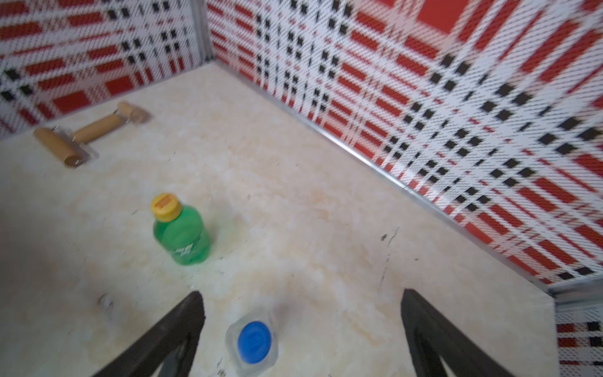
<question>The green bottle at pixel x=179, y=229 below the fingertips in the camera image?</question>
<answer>no</answer>
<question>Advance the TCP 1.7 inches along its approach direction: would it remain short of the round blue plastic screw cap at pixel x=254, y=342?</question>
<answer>yes</answer>
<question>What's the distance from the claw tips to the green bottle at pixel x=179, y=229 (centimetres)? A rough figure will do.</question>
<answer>25 centimetres</answer>
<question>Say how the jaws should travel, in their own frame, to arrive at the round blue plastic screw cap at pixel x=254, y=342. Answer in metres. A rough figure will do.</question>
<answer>left by 0.05 metres; down by 0.13 metres; forward by 0.06 metres</answer>
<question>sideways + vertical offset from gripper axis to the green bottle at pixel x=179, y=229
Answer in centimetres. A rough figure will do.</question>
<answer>left by 17 centimetres; down by 9 centimetres</answer>
